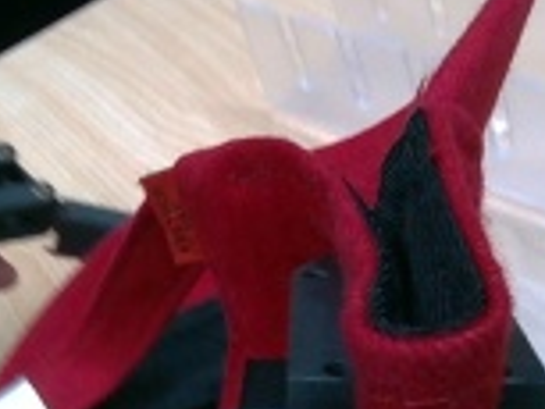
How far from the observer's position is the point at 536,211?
13.38 inches

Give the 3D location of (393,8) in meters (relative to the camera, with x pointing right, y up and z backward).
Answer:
(0.065, 0.103, -0.421)

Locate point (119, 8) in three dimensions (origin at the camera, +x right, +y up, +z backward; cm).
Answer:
(-10.7, 13.7, -57.3)

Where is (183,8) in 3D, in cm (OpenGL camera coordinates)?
(-5.9, 13.2, -55.0)

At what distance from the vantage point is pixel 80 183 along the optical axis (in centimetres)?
44.2

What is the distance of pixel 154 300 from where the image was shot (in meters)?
0.177

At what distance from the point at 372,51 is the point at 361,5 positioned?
92mm

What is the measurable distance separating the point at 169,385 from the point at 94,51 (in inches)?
15.67

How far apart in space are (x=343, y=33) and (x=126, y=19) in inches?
9.64

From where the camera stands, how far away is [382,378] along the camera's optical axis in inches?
2.74

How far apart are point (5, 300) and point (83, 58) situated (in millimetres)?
210

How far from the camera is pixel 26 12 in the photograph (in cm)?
82.9

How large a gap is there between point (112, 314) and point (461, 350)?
0.402ft

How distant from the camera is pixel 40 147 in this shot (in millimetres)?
478

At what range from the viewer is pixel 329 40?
37.0cm

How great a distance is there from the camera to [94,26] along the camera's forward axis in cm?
56.4

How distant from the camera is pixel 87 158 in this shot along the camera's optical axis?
18.04 inches
